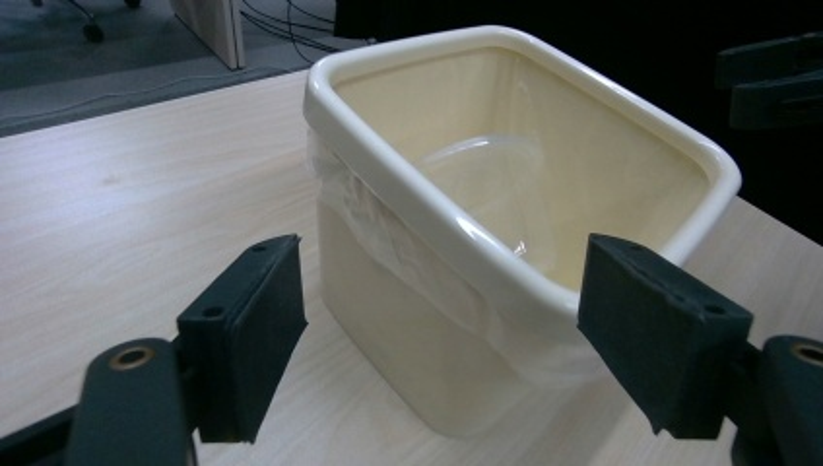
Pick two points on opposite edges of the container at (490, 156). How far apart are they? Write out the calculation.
Real span ≈ 20.9 cm
Edges: (361, 351), (576, 60)
Span in pixels = √((576 − 361)² + (351 − 60)²) = 362 px
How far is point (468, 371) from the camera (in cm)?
17.8
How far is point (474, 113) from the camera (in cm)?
27.6
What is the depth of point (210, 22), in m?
1.653
